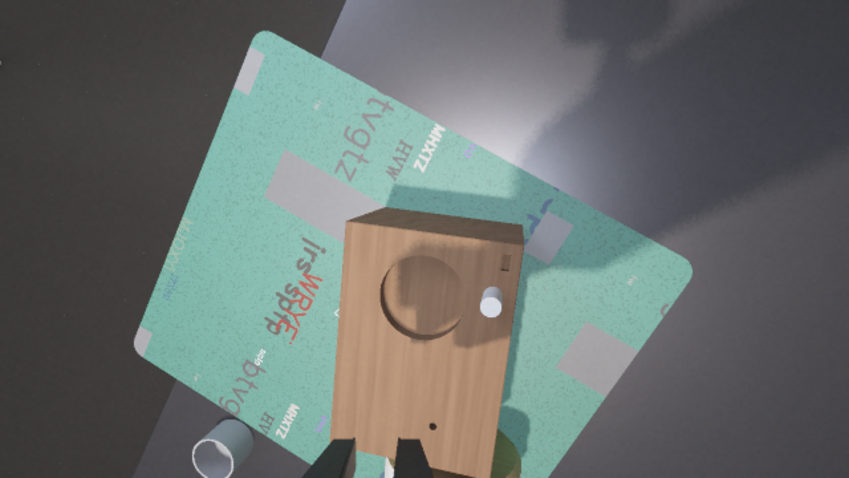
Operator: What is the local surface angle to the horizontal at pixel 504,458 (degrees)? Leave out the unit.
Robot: 90
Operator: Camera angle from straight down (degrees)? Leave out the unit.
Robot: 15
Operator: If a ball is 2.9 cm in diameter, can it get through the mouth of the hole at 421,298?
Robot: Yes
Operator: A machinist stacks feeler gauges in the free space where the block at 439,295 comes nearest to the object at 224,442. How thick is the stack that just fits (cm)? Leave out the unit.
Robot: 11.3
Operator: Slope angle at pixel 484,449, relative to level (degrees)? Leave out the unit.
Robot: 0
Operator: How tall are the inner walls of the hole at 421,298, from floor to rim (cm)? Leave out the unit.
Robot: 0.8
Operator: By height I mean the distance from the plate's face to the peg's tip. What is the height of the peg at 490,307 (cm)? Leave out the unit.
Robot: 1.9
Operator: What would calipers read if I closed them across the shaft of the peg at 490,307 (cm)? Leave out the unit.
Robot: 1.0
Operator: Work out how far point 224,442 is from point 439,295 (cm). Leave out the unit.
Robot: 22.3
